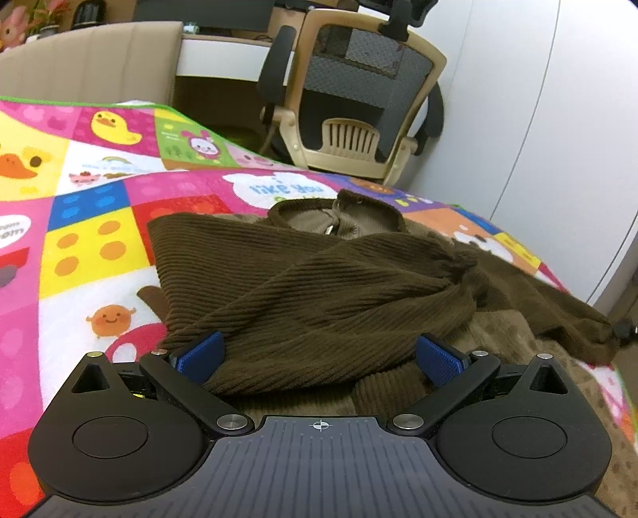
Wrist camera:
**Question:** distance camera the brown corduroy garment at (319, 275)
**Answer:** I'd estimate 17.1 centimetres.

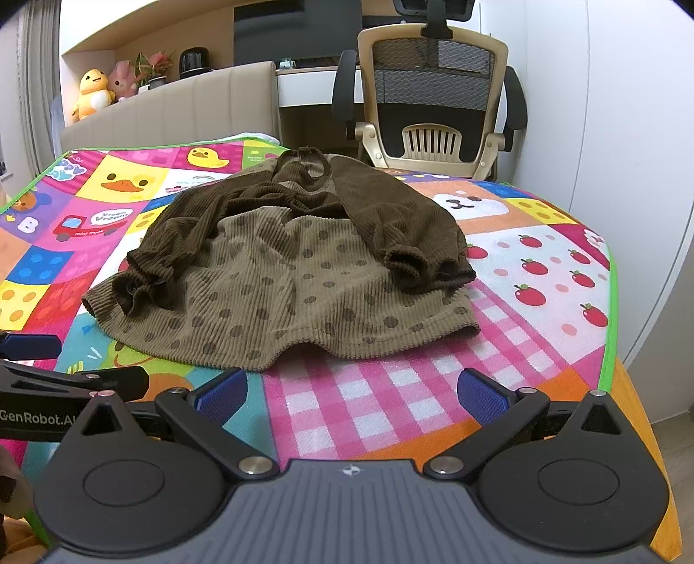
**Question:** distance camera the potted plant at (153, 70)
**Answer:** I'd estimate 118.5 centimetres.

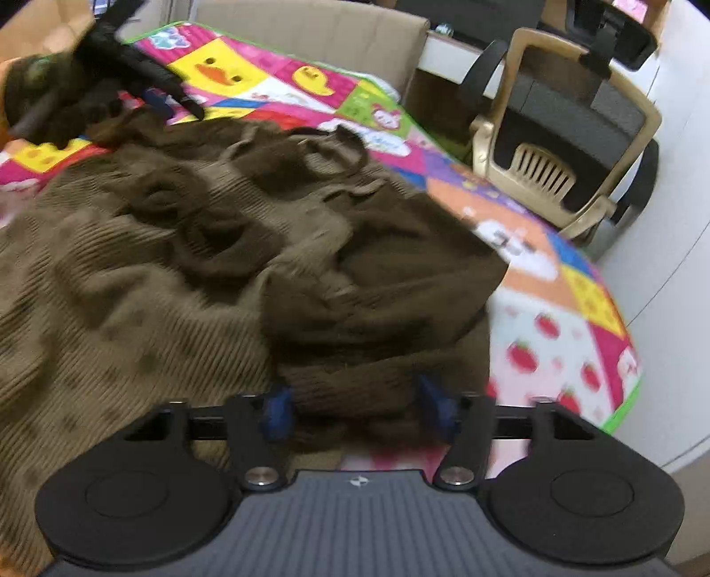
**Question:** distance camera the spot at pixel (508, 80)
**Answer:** I'd estimate 69.8 centimetres.

